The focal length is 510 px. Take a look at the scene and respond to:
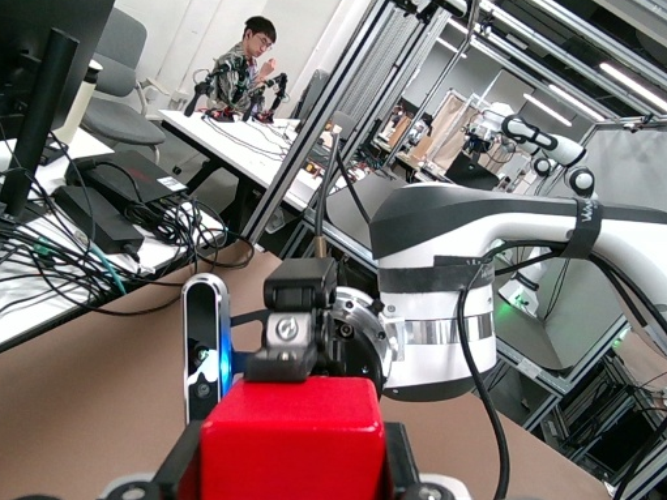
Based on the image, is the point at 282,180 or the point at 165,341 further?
the point at 282,180

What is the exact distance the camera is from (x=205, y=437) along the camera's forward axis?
0.133 m

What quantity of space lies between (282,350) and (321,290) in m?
0.030

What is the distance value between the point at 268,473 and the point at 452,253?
10.61 inches

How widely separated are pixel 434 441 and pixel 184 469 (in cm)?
100.6

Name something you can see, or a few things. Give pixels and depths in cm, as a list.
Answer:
- red block (291, 474): 13.3 cm

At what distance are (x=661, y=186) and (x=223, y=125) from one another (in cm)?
209.7

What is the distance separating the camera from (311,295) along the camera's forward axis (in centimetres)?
19.4

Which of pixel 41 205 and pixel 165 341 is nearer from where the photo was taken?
pixel 165 341

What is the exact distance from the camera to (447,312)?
14.79 inches

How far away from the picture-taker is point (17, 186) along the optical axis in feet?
2.736

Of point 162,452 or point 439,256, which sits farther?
point 162,452

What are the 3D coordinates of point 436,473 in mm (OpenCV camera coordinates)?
(194, 422, 947)

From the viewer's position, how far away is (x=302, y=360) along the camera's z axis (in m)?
0.177

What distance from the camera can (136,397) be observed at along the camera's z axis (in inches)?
27.40

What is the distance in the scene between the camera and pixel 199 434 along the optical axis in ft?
0.482

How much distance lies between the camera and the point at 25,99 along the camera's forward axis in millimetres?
872

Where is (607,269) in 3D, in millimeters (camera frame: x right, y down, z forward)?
(221, 16, 408)
